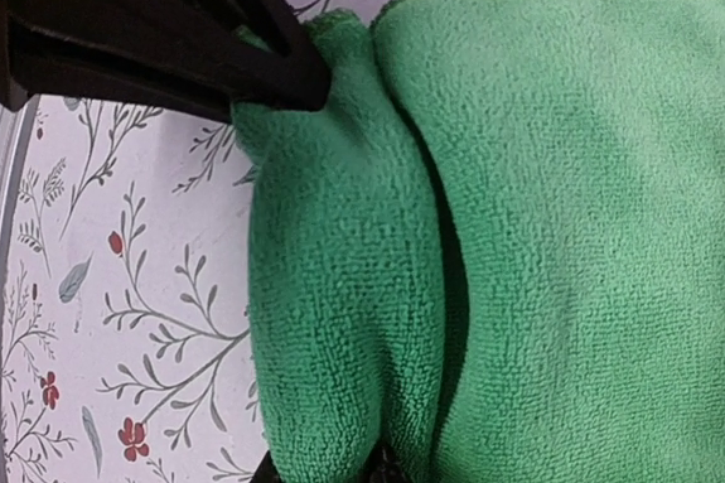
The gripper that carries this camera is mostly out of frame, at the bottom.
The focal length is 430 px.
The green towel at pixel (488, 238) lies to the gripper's right.
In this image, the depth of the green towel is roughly eighty-eight millimetres.
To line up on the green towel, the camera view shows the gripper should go up.
